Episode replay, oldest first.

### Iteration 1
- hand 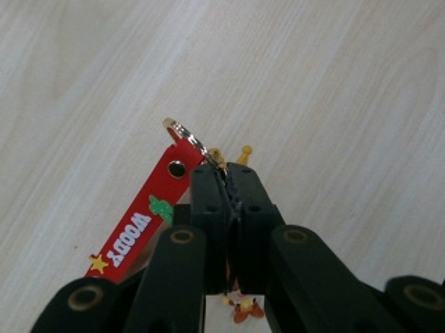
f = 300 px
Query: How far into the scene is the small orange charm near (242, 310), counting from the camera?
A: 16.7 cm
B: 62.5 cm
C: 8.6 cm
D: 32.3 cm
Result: A
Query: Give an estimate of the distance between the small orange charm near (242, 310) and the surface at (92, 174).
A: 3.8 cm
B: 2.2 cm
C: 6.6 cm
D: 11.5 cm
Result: D
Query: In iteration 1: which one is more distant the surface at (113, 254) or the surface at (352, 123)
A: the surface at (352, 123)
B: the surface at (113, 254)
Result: A

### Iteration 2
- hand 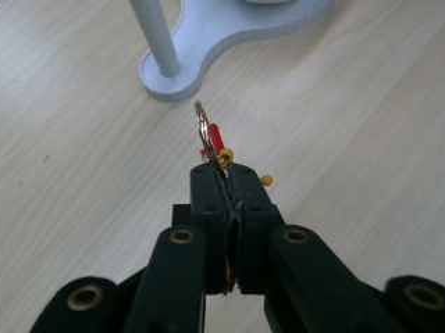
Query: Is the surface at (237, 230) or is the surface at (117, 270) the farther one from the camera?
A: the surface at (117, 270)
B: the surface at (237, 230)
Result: A
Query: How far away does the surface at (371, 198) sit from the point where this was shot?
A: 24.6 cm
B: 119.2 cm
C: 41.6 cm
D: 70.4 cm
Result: A
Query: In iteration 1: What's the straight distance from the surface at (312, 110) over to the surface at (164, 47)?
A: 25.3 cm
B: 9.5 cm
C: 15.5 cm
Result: B

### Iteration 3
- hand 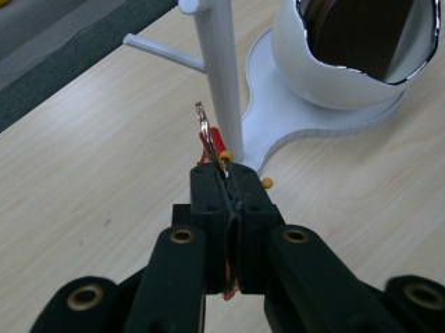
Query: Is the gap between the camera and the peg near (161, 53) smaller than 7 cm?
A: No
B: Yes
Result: A
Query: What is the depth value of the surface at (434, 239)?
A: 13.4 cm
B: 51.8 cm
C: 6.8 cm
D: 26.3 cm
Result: D
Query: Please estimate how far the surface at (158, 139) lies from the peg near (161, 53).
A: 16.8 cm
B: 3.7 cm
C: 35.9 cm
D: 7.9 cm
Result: A
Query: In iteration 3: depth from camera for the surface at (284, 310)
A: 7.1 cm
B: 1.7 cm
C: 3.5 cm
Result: A
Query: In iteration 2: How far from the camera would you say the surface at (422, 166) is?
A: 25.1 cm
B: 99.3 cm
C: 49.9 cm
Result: A
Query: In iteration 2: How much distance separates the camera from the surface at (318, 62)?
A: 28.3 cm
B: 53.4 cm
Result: A
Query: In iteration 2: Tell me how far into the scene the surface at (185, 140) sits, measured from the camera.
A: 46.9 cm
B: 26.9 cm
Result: B
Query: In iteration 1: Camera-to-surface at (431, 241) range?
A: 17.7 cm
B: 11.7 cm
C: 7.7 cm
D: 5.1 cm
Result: A
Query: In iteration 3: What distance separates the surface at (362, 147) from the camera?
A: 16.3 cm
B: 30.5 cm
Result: B
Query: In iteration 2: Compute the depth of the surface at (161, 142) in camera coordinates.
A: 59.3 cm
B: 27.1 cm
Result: B
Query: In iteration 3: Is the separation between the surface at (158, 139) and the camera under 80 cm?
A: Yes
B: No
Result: A
